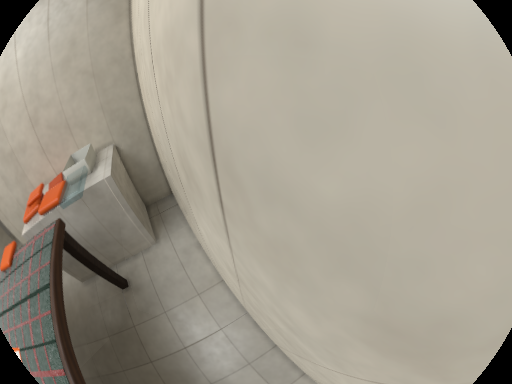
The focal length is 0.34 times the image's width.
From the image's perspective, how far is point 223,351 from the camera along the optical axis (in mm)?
710

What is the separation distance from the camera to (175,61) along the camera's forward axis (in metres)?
0.143

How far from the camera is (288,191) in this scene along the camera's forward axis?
8.9 cm

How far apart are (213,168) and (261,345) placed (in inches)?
43.13

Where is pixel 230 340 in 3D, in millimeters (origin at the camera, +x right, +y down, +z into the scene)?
(-152, 883, 767)

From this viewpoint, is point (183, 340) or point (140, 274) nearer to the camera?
point (183, 340)

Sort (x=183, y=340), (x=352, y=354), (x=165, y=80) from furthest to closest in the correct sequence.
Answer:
(x=183, y=340)
(x=165, y=80)
(x=352, y=354)

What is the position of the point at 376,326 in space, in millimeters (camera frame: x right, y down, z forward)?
(73, 81, 65)

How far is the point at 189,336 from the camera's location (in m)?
0.756

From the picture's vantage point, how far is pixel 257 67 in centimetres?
6.5

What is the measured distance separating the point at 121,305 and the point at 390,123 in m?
1.524

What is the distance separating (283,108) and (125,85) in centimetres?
136.6

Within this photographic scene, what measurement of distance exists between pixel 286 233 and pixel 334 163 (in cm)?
6.3

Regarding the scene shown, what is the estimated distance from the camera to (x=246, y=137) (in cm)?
9.9

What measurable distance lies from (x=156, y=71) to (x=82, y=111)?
1126 mm

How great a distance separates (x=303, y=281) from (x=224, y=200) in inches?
4.58

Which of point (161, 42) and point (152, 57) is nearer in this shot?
point (161, 42)

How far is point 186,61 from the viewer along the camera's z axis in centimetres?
12.0

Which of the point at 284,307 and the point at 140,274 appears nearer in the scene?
the point at 284,307

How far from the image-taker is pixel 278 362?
26.15 inches

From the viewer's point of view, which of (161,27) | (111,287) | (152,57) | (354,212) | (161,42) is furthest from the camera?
(111,287)

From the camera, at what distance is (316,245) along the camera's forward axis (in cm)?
8.7

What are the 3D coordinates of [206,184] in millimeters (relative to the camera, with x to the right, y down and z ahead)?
(-66, -10, 228)
